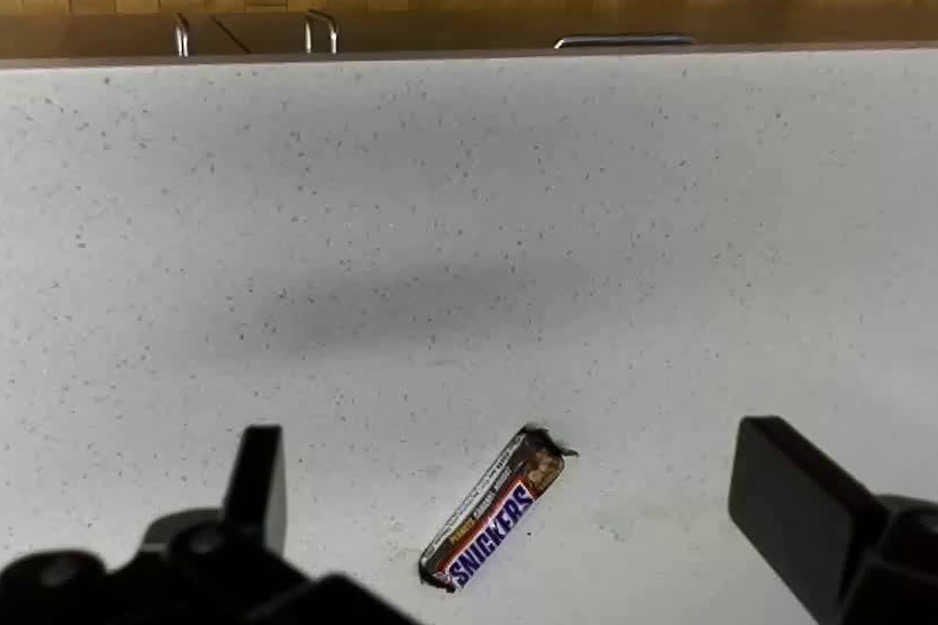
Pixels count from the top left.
What is the real-world size of the packet at its longest? Answer in a sentence.
Answer: I'd say 120 millimeters.
Test: the packet width greater than 10 millimeters? (Y/N)
Answer: Y
What's the depth of the packet in this frame? Tell me briefly.
Answer: Estimated at 496 millimeters.
